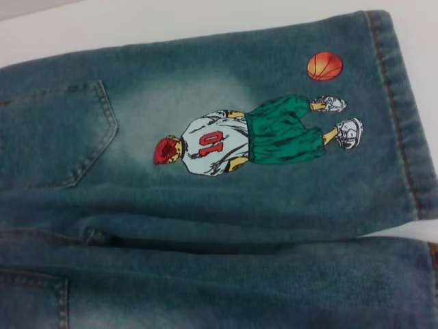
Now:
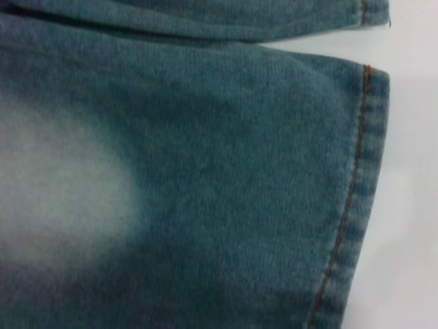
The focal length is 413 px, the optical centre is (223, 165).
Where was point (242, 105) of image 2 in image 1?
[319, 297]
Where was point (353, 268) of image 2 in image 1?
out of view
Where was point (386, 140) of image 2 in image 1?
out of view
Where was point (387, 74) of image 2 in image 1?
out of view
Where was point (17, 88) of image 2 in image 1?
[123, 304]
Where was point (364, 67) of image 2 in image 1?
[429, 245]
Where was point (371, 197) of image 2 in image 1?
out of view
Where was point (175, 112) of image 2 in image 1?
[258, 310]
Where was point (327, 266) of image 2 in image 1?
out of view
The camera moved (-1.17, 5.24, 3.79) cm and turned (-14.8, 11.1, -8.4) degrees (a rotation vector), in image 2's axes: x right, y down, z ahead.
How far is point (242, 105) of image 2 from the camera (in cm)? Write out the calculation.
In image 1: (319, 297)
Lens distortion: small
Corrected for the turn = (319, 297) rotated by (14.8, -11.1, 8.4) degrees = (223, 191)
Parallax in y = 191 − 105 = 86 px
Pixels from centre = 191 − 165 = 26 px
Depth = (focal length × move down − pixels from centre × move ahead) ÷ parallax = (413 × 5.24 − 26 × 3.79) ÷ 86 = (2164.12 − 98.54) ÷ 86 = 2065.58 ÷ 86 = 24.0 cm
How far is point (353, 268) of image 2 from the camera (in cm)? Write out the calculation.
In image 1: out of view, so can't triangulate
Depth by eye ≈ 22.8 cm
